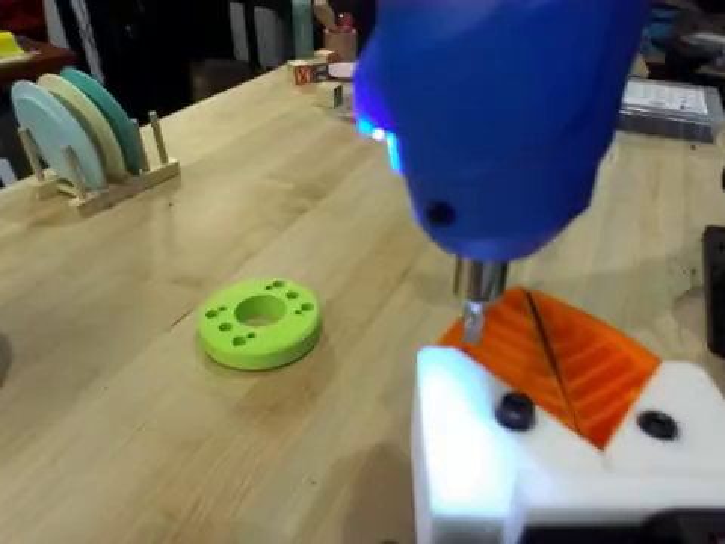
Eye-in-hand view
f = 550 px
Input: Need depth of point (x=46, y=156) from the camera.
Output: 567 millimetres.
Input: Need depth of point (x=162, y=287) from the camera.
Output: 470 millimetres.
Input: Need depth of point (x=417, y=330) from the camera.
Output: 424 millimetres.
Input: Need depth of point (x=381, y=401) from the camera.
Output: 367 millimetres.
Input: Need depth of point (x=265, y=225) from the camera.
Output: 551 millimetres.
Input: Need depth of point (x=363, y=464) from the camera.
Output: 326 millimetres.
